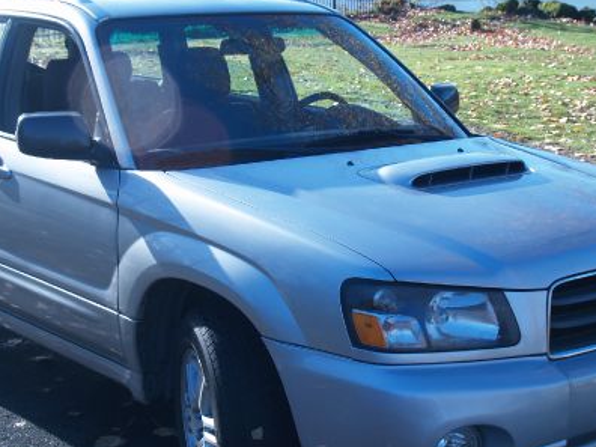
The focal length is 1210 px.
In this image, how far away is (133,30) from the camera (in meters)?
5.12

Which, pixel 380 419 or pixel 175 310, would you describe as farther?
pixel 175 310

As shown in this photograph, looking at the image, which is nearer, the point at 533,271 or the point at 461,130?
the point at 533,271

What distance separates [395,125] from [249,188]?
44.2 inches

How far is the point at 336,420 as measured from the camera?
3778 mm

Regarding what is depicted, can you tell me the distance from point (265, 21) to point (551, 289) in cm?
222

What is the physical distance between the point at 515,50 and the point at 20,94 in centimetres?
1752

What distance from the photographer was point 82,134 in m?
4.65

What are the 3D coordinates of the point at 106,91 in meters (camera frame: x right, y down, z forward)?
(-0.77, -0.53, 4.86)

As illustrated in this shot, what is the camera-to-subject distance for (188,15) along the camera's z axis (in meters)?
5.28

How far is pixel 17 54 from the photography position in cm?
550

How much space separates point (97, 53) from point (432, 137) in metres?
1.48

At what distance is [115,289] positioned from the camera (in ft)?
15.3

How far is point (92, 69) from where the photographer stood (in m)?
4.96

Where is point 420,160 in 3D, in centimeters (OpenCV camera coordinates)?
(47, -24, 468)

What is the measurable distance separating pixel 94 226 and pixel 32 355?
1986 millimetres

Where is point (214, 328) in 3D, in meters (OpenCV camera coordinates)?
(-0.29, 0.37, 4.21)

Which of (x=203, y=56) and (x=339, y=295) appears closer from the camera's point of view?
(x=339, y=295)

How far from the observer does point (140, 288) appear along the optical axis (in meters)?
4.52

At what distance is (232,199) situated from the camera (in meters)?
4.27

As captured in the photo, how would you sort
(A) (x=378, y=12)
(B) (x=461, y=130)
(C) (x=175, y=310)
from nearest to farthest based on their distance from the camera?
1. (C) (x=175, y=310)
2. (B) (x=461, y=130)
3. (A) (x=378, y=12)

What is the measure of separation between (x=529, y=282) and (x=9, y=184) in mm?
2446

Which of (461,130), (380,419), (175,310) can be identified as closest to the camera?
(380,419)
